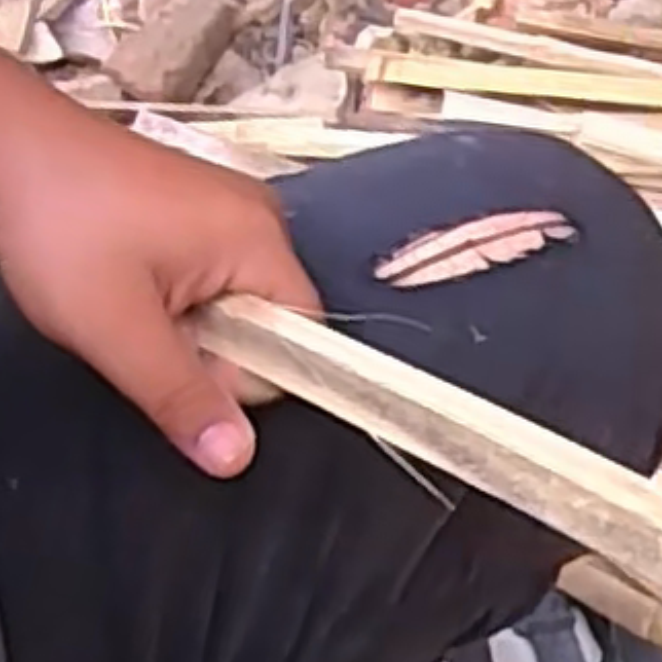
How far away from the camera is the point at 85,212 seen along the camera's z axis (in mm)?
398

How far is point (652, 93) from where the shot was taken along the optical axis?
3.029ft

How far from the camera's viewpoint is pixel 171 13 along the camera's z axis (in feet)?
3.378

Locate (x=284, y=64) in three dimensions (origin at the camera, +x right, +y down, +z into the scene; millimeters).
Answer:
(-38, -219, 1046)

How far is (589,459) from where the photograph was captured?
338mm

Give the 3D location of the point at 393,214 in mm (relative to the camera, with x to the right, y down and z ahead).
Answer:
(22, -41, 456)

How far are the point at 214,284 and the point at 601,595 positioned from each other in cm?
44.8

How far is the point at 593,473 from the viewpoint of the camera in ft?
1.102

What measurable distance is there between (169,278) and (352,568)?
12.5 cm

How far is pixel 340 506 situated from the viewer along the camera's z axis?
44.4cm

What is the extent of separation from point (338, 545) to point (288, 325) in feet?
0.293

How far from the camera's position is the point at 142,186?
39.9 cm

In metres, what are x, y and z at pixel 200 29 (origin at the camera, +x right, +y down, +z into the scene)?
(-0.106, -0.244, 1.028)

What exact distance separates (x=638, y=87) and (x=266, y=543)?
0.599 metres

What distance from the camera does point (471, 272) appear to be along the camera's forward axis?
0.436 m

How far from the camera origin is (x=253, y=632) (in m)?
0.450

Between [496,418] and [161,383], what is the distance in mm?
105

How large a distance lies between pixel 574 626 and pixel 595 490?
471 mm
